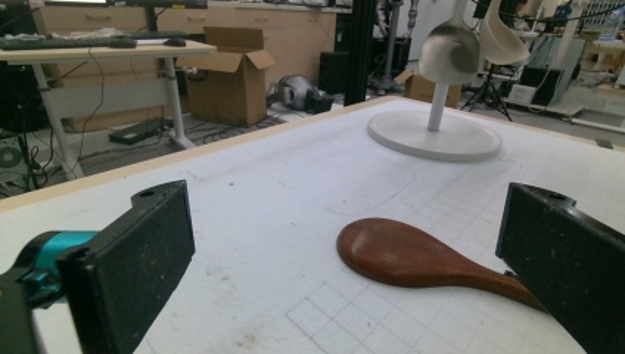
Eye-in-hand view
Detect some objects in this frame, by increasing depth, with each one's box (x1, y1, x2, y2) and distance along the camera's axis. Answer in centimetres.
1. brown wooden spoon: [338, 218, 545, 311], 24.9 cm
2. white desk: [0, 97, 625, 354], 31.8 cm
3. white ladle: [479, 0, 529, 65], 39.0 cm
4. metal ladle: [419, 0, 479, 131], 41.5 cm
5. white utensil stand: [367, 84, 503, 162], 48.5 cm
6. black keyboard: [0, 37, 136, 50], 132.5 cm
7. black keyboard: [124, 31, 189, 40], 159.5 cm
8. white desk: [0, 41, 214, 180], 166.3 cm
9. cardboard box: [177, 27, 276, 127], 225.1 cm
10. cardboard box: [395, 71, 461, 109], 266.2 cm
11. black tripod: [461, 63, 511, 121], 324.1 cm

